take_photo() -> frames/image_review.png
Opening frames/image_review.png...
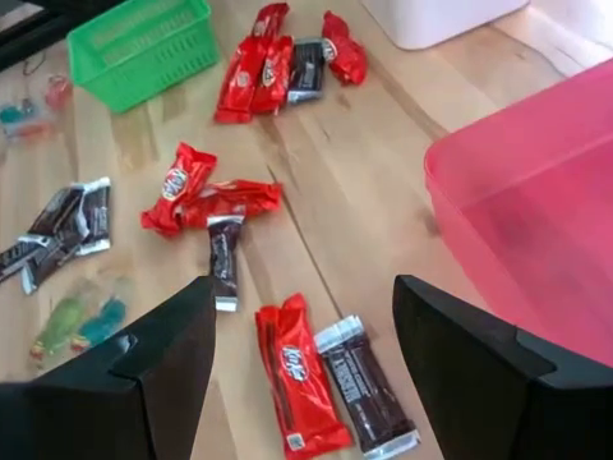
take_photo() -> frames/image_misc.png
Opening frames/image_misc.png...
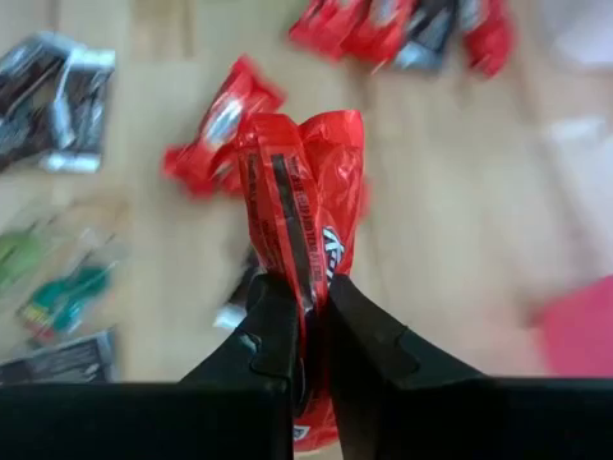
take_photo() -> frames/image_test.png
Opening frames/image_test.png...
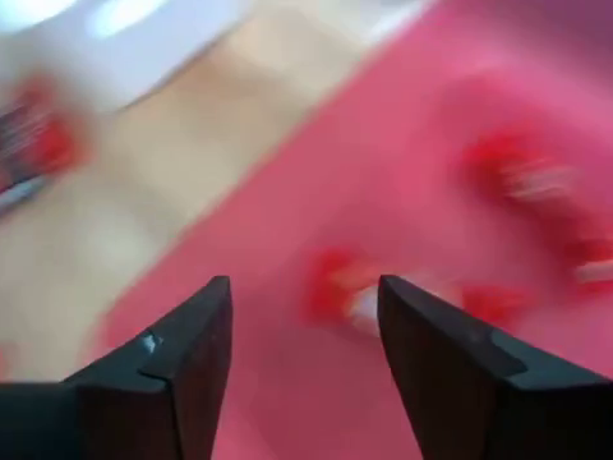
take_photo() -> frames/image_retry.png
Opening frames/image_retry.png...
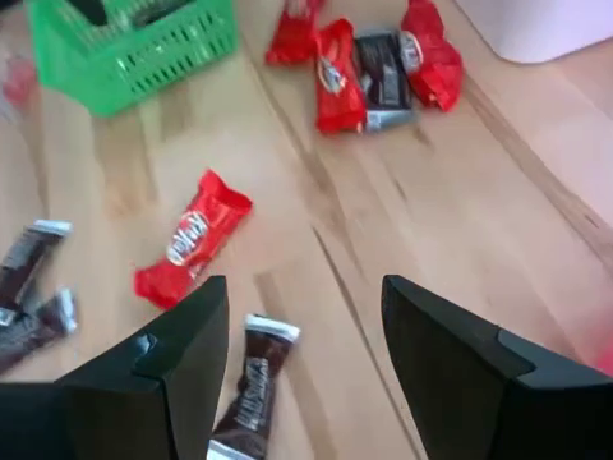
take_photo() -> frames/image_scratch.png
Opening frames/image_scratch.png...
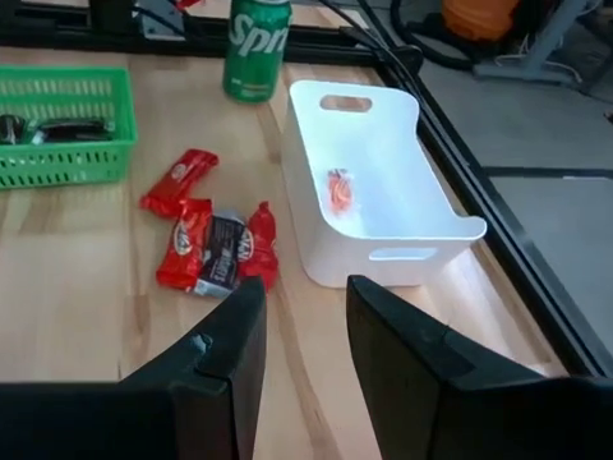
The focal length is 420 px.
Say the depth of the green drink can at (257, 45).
Depth: 42.6 cm.
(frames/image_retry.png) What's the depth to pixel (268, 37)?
It's roughly 32.3 cm from the lens.
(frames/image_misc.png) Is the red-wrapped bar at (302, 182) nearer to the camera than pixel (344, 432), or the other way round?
Should be pixel (344, 432).
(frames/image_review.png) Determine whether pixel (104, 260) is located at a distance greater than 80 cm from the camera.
no
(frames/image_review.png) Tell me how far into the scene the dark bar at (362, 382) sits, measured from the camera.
Looks like 23.8 cm.
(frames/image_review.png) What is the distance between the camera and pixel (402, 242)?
Approximately 28.2 cm.
